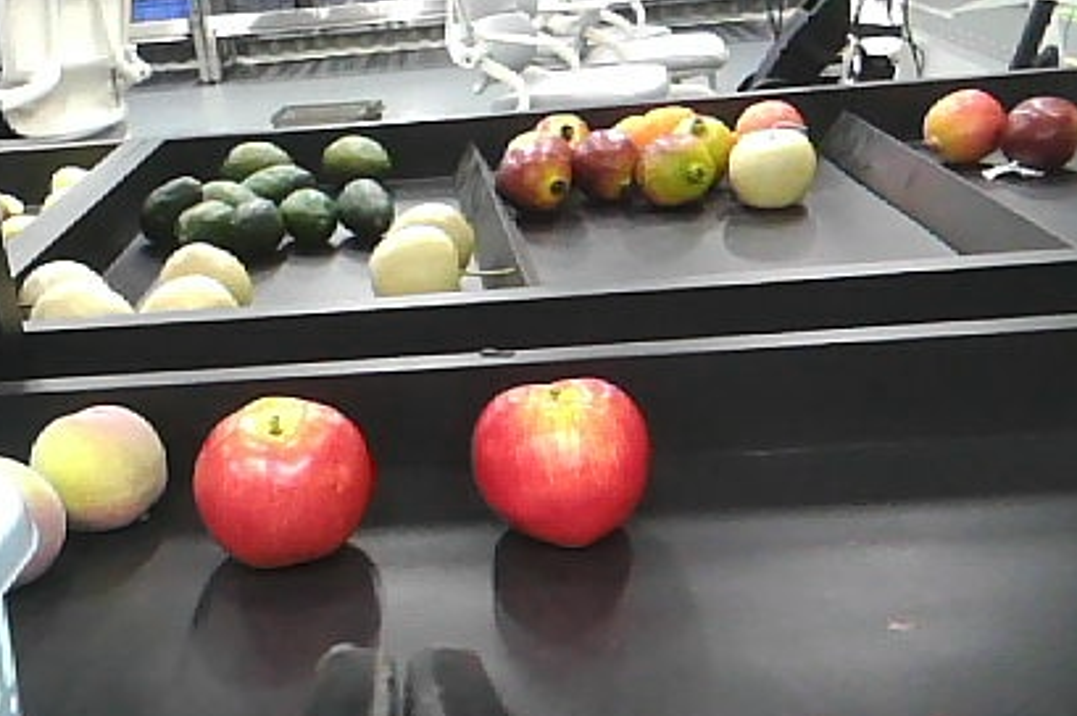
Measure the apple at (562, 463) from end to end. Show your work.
Physical size ≈ 9.7 cm
Edges: (474, 475), (649, 453)
Size in pixels = √((649 − 474)² + (475 − 453)²) = 176 px
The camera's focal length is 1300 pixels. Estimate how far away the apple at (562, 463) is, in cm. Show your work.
Depth = focal length × physical size ÷ size in pixels = 1300 × 9.7 ÷ 176 = 71.6 cm
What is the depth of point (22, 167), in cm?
161.9
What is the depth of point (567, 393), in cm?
72.4
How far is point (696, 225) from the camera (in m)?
1.31
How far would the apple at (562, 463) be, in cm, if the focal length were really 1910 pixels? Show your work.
Depth = focal length × physical size ÷ size in pixels = 1910 × 9.7 ÷ 176 = 105.3 cm
